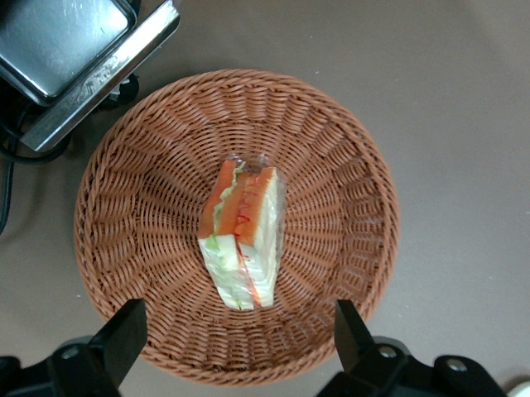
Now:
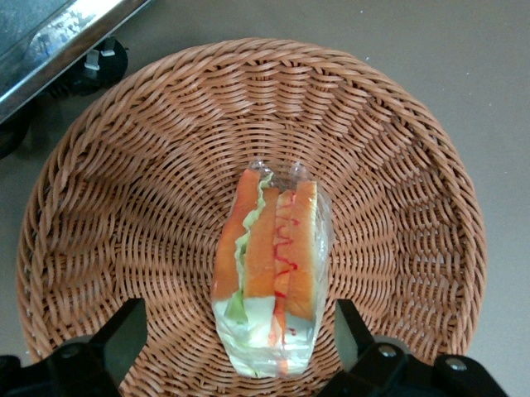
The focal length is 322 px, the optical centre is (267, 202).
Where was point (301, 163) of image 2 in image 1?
[267, 154]
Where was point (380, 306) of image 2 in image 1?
[331, 258]
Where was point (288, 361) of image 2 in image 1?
[255, 286]
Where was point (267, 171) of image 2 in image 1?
[239, 161]
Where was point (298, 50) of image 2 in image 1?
[256, 77]
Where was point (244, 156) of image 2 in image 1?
[225, 150]
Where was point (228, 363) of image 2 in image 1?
[220, 300]
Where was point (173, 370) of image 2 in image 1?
[181, 306]
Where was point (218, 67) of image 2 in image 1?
[202, 91]
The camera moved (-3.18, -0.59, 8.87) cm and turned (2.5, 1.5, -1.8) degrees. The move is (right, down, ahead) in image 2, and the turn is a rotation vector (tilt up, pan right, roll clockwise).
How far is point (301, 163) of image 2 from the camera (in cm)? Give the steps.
Match in image 1: (267, 154)
Lens distortion: small
With the camera's turn undone = (267, 154) rotated by (-2.5, -1.5, 1.8) degrees = (260, 168)
Parallax in x = 260 − 301 = -41 px
Pixels from centre = 260 − 267 = -7 px
Depth = (focal length × move right − pixels from centre × move ahead) / parallax = (322 × (-3.18) − (-7) × 8.87) / (-41) = (-1023.96 − (-62.09)) / (-41) = -961.87 / (-41) = 23.5 cm
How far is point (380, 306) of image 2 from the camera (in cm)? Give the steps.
Match in image 1: (331, 258)
Lens distortion: small
With the camera's turn undone = (331, 258) rotated by (-2.5, -1.5, 1.8) degrees = (321, 274)
Parallax in x = 321 − 380 = -59 px
Pixels from centre = 321 − 267 = 54 px
Depth = (focal length × move right − pixels from centre × move ahead) / parallax = (322 × (-3.18) − 54 × 8.87) / (-59) = (-1023.96 − 478.98) / (-59) = -1502.94 / (-59) = 25.5 cm
